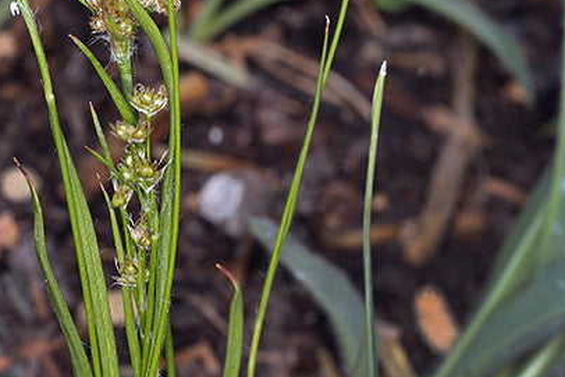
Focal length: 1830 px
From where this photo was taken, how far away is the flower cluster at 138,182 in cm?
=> 35.2 cm.
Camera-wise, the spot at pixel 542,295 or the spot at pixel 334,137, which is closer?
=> The spot at pixel 542,295.
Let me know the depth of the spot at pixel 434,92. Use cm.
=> 64.2 cm.
